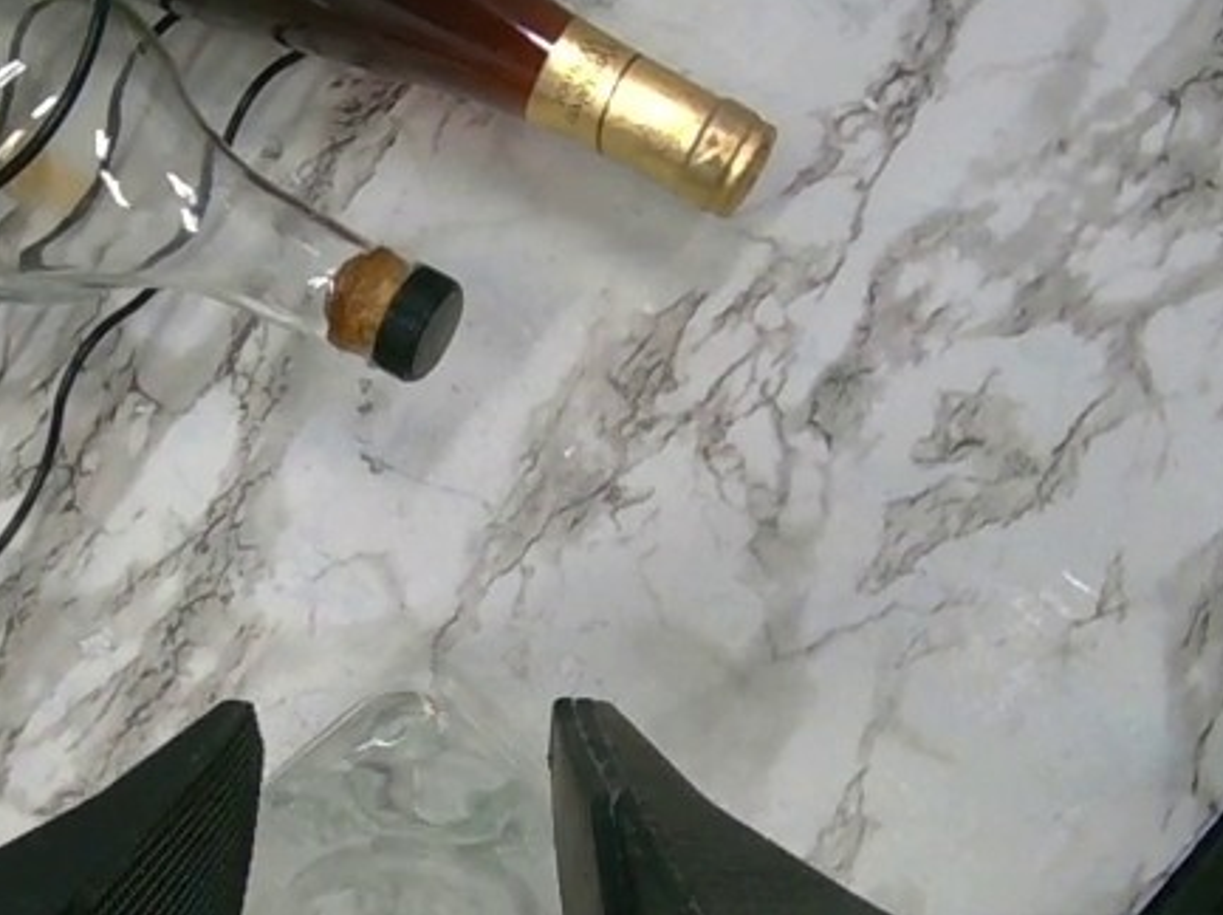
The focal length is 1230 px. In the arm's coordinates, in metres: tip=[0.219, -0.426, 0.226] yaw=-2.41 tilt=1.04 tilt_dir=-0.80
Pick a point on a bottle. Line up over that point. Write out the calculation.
Bottle: at (139, 210)
Where the gripper would land: (485, 757)
Error right in the image ≈ -0.088 m
Error up in the image ≈ 0.142 m
Image right, in the arm's axes = (cos(yaw), sin(yaw)) = (cos(-2.41), sin(-2.41)) = (-0.744, -0.668)
Image up, in the arm's axes = (-sin(yaw), cos(yaw)) = (0.668, -0.744)
Move = error right × image right + error up × image up = -0.088 × (-0.744, -0.668) + 0.142 × (0.668, -0.744) = (0.160, -0.047) m
New position = tip + move = (0.219, -0.426) + (0.160, -0.047) = (0.379, -0.473) m
Length of the move = √(0.160² + (-0.047)²) = 0.167 m
Lined up already (within 0.02 m)? 0.167 ≥ 0.02, so no
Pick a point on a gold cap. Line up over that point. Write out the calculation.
Gold cap: at (614, 103)
Where the gripper would land: (485, 757)
Error right in the image ≈ 0.038 m
Error up in the image ≈ 0.168 m
Image right, in the arm's axes = (cos(yaw), sin(yaw)) = (cos(-2.41), sin(-2.41)) = (-0.744, -0.668)
Image up, in the arm's axes = (-sin(yaw), cos(yaw)) = (0.668, -0.744)
Move = error right × image right + error up × image up = 0.038 × (-0.744, -0.668) + 0.168 × (0.668, -0.744) = (0.084, -0.150) m
New position = tip + move = (0.219, -0.426) + (0.084, -0.150) = (0.303, -0.576) m
Length of the move = √(0.084² + (-0.150)²) = 0.172 m
Lined up already (within 0.02 m)? 0.172 ≥ 0.02, so no
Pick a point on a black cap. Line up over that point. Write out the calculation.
Black cap: at (422, 314)
Where the gripper would land: (485, 757)
Error right in the image ≈ -0.011 m
Error up in the image ≈ 0.105 m
Image right, in the arm's axes = (cos(yaw), sin(yaw)) = (cos(-2.41), sin(-2.41)) = (-0.744, -0.668)
Image up, in the arm's axes = (-sin(yaw), cos(yaw)) = (0.668, -0.744)
Move = error right × image right + error up × image up = -0.011 × (-0.744, -0.668) + 0.105 × (0.668, -0.744) = (0.078, -0.071) m
New position = tip + move = (0.219, -0.426) + (0.078, -0.071) = (0.297, -0.497) m
Length of the move = √(0.078² + (-0.071)²) = 0.105 m
Lined up already (within 0.02 m)? 0.105 ≥ 0.02, so no
